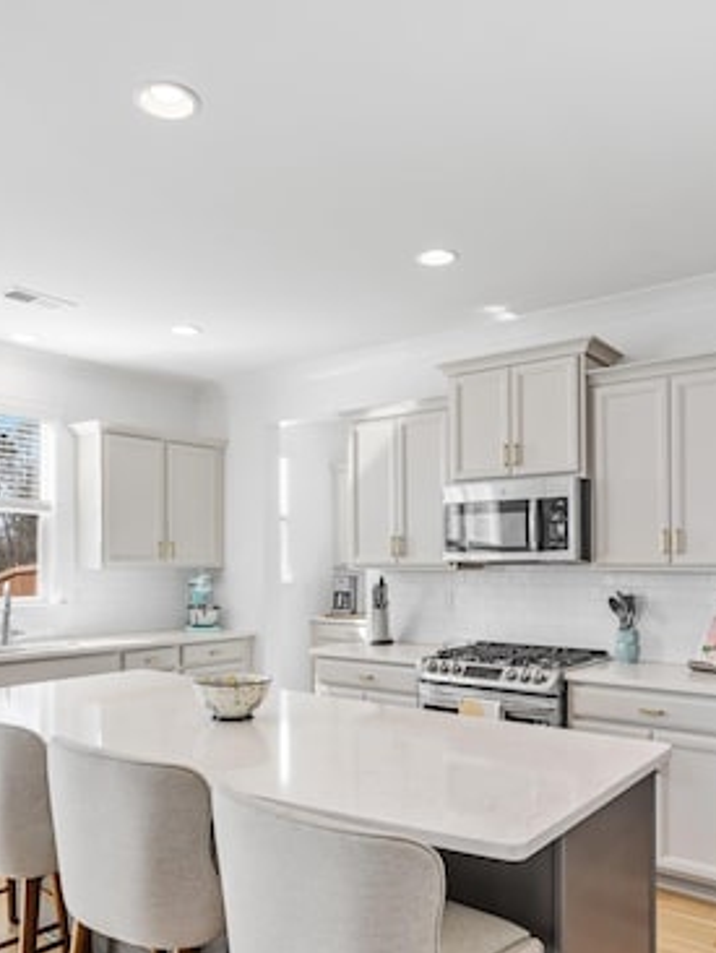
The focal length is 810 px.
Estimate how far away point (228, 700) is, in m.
2.422
